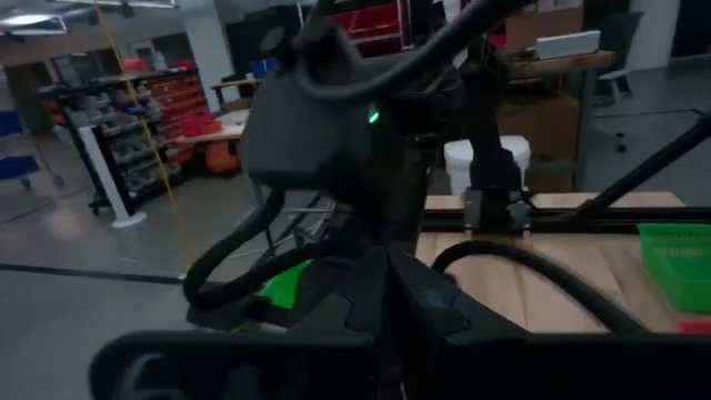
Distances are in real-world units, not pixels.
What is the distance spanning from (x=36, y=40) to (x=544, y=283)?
21.600 ft

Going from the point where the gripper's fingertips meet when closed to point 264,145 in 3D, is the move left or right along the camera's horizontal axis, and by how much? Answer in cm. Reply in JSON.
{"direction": "left", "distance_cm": 4.9}

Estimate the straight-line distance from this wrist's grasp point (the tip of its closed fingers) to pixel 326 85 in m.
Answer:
0.084

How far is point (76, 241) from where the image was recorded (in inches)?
126.43

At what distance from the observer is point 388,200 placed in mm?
201

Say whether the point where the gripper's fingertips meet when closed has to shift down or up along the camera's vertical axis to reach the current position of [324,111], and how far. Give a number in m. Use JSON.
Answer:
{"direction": "up", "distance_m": 0.056}

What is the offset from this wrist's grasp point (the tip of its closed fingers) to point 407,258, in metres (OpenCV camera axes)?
(0.003, -0.005, -0.014)

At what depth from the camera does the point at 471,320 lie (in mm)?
63

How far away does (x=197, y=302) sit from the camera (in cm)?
19.0

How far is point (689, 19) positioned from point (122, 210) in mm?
7358

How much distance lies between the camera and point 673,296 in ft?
1.575

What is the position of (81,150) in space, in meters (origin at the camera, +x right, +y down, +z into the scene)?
(-2.618, -0.500, 3.370)

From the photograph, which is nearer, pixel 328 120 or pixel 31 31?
pixel 328 120

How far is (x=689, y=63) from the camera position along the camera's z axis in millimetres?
5239

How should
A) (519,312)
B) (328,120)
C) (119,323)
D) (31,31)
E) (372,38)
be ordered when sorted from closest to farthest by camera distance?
(328,120) < (519,312) < (119,323) < (372,38) < (31,31)

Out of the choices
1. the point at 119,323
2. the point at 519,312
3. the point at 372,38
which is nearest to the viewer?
the point at 519,312

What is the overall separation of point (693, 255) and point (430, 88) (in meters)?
0.611

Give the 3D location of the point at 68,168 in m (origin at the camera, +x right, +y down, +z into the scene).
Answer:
(-4.135, -0.500, 5.076)

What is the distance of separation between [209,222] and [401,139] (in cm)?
326.4

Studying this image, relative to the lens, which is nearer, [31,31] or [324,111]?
[324,111]

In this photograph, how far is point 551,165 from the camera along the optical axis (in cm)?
212.8

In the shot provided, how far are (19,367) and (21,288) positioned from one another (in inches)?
41.55

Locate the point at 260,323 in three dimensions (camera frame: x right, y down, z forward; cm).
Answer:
(-5.8, 7.1, 21.2)

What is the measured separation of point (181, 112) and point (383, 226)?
5065mm

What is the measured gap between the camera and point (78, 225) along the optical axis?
360.5cm

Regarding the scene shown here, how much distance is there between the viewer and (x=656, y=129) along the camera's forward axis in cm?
356.6

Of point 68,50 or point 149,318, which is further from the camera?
point 68,50
